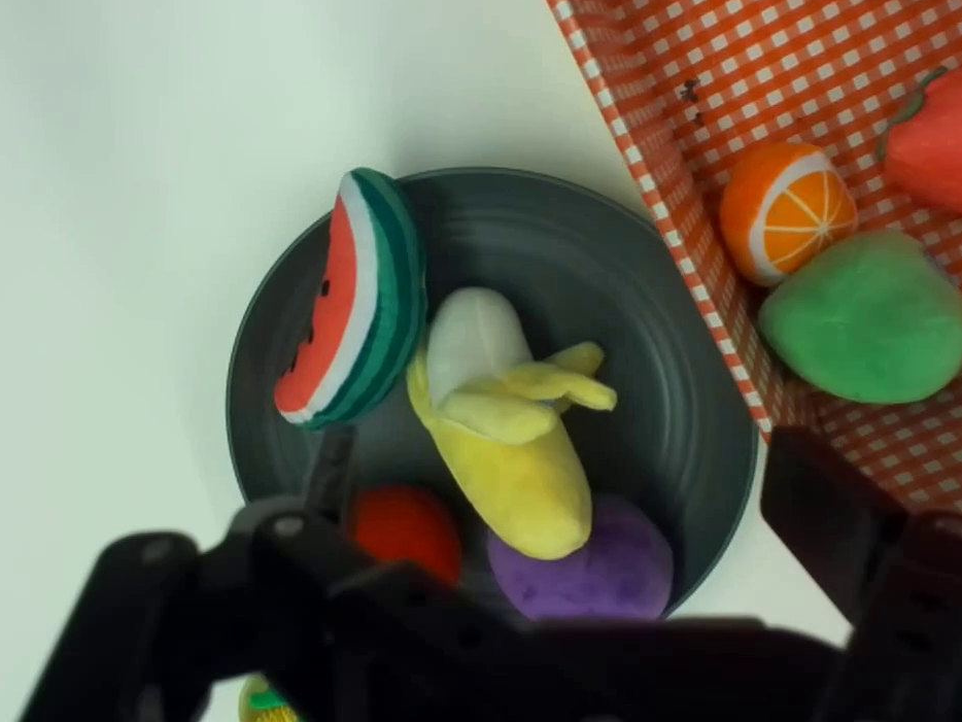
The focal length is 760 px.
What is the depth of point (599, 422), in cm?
37.6
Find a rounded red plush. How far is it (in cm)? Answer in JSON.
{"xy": [404, 531], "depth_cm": 35.6}
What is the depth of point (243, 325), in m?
0.364
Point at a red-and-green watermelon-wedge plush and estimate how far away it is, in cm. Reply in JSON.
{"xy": [368, 300], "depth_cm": 31.3}
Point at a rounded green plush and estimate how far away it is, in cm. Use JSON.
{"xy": [872, 315], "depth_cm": 26.7}
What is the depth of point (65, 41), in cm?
39.4
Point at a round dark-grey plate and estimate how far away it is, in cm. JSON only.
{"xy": [656, 392], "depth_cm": 36.2}
